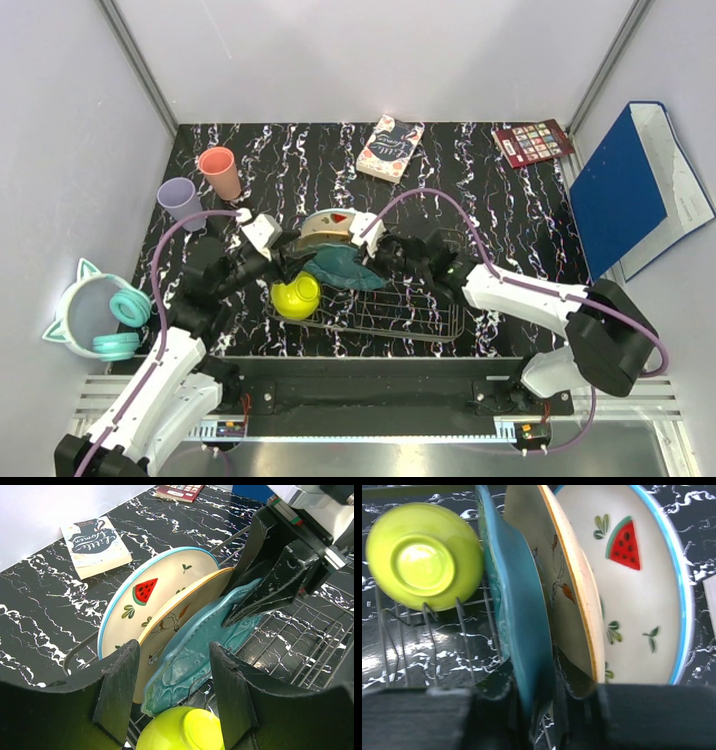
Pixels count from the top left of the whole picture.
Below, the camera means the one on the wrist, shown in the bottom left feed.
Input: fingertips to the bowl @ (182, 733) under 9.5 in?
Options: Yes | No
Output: Yes
